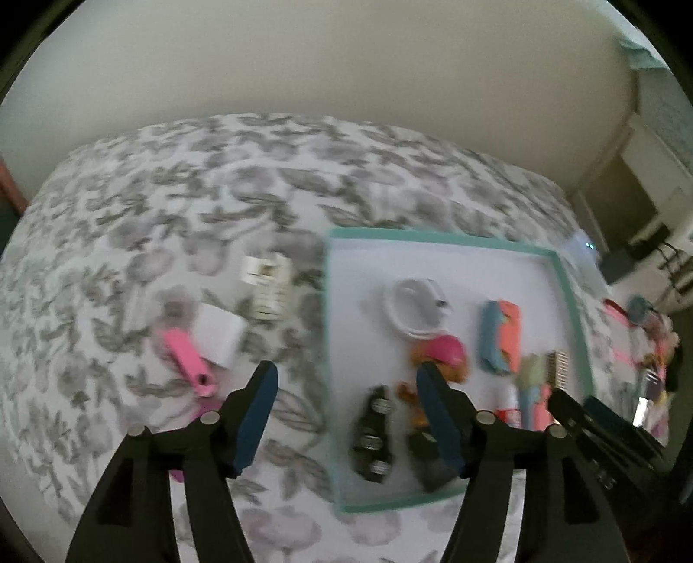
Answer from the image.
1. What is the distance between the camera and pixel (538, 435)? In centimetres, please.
roughly 6.2 cm
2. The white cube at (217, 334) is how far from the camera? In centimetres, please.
roughly 18.8 cm
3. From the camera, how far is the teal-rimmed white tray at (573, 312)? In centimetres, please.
roughly 23.9 cm
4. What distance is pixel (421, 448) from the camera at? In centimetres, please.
roughly 15.2 cm
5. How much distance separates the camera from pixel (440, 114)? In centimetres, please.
roughly 37.1 cm
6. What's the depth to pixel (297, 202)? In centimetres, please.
roughly 28.5 cm
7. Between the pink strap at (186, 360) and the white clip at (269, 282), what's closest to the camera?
the pink strap
